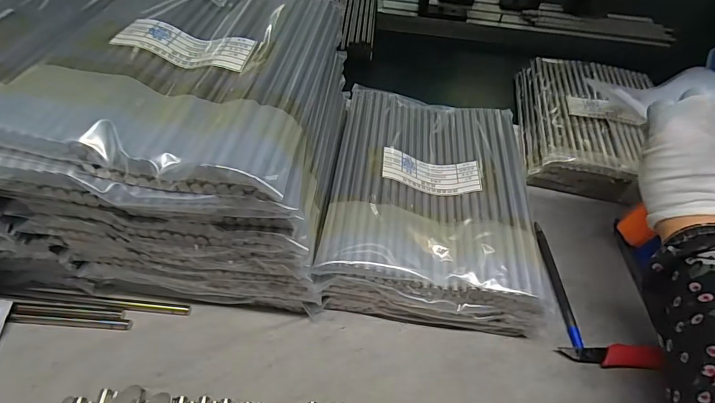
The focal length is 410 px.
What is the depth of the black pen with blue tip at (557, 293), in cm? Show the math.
Edge pixels: (536, 221), (579, 349)
Physical span ≈ 13.2 cm
Span in the image = √((579 - 536)² + (349 - 221)²) = 135 px
Distance = focal length × physical span / span in the image = 410 × 13.2 / 135 = 40.1 cm
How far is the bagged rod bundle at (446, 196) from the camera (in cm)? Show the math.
Edge pixels: (433, 106), (433, 324)
Physical span ≈ 21.9 cm
Span in the image = 324 - 106 = 218 px
Distance = focal length × physical span / span in the image = 410 × 21.9 / 218 = 41.2 cm
